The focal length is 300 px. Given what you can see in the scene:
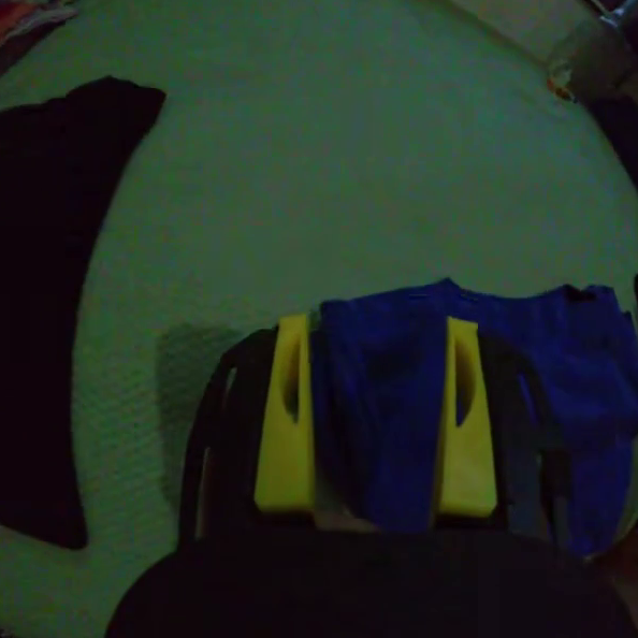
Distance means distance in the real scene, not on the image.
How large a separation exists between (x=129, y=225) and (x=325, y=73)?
403 mm

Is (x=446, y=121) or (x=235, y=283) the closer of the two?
(x=235, y=283)

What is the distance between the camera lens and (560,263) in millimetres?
444

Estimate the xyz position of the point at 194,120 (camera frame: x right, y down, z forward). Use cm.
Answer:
(-16.7, -24.8, 32.7)

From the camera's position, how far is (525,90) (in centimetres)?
78.2

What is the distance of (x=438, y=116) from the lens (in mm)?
474

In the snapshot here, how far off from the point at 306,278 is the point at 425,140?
34.1 centimetres

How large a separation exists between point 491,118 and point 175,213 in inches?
28.08

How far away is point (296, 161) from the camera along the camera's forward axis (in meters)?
0.34

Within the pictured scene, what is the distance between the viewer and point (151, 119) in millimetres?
294

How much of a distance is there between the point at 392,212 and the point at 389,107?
23.8 cm

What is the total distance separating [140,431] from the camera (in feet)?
0.76

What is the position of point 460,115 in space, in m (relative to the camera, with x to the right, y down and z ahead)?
(0.273, -0.435, 0.504)

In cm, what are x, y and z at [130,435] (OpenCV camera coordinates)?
(-17.0, 9.6, 22.9)

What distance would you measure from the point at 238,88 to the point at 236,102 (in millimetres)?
37

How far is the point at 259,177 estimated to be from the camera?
0.33 meters

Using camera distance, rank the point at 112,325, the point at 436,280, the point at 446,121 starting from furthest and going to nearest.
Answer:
the point at 446,121, the point at 436,280, the point at 112,325

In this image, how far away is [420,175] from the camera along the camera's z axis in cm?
39.8

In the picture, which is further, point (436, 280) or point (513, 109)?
point (513, 109)

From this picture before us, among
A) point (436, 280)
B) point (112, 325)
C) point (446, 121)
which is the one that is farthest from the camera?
point (446, 121)

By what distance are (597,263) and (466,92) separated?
530mm

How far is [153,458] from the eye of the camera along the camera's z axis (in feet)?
0.75

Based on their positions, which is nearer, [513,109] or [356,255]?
[356,255]
